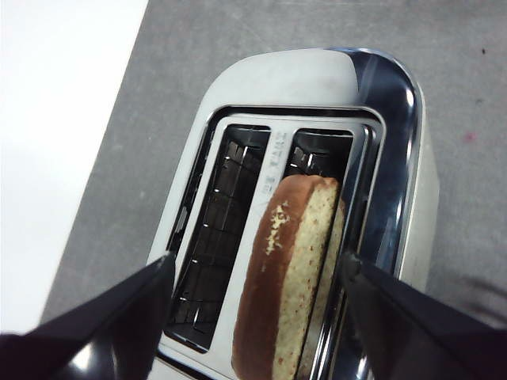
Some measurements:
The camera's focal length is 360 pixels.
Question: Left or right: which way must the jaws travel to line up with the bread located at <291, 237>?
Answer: right

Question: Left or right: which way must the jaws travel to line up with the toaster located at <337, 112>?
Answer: right

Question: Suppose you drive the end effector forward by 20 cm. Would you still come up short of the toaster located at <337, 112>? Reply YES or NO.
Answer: NO

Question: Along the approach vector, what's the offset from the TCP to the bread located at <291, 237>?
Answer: 1.9 cm

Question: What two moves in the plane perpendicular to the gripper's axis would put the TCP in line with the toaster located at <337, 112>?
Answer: 4.5 cm right, 4.1 cm up

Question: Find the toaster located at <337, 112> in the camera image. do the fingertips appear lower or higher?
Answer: lower

